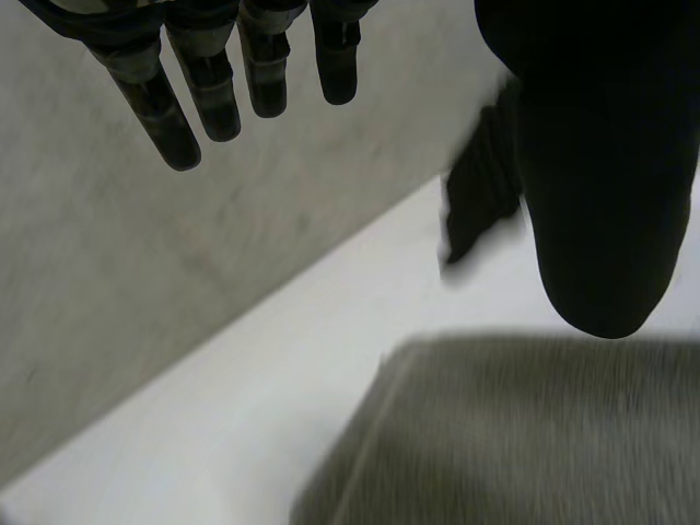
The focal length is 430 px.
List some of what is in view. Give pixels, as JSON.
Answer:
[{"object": "towel", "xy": [525, 439]}]

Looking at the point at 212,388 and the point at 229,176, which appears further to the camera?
the point at 229,176

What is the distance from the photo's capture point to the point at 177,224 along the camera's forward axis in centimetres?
61.0

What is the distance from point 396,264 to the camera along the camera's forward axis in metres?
0.572

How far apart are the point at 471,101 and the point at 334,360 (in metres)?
0.736

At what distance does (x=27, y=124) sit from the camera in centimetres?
50.7

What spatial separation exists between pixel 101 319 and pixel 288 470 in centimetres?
37.8

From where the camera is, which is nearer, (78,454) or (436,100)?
(78,454)

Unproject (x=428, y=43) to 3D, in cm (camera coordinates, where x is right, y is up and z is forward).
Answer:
(15.4, 44.6, 85.3)

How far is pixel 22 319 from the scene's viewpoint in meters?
0.516

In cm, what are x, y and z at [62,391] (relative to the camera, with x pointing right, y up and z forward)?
(-36.8, -16.0, 54.3)

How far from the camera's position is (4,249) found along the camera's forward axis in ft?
1.647

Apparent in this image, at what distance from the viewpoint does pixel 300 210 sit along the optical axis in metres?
0.718

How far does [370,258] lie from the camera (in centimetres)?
63.3

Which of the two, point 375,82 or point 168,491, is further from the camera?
point 375,82

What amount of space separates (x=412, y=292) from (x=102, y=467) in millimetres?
382

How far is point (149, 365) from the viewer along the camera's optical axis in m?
0.600

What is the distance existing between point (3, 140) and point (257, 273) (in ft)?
1.164
